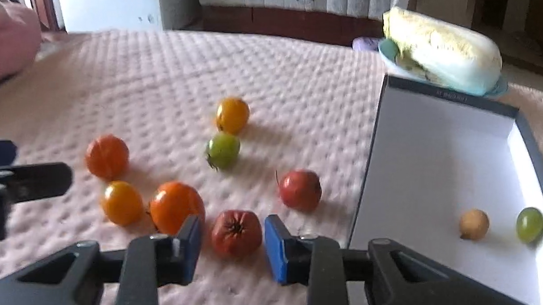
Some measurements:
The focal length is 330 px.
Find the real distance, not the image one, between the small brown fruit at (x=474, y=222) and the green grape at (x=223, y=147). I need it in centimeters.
21.0 cm
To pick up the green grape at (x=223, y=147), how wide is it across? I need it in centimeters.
2.7 cm
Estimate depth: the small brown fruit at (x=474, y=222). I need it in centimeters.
18.7 cm
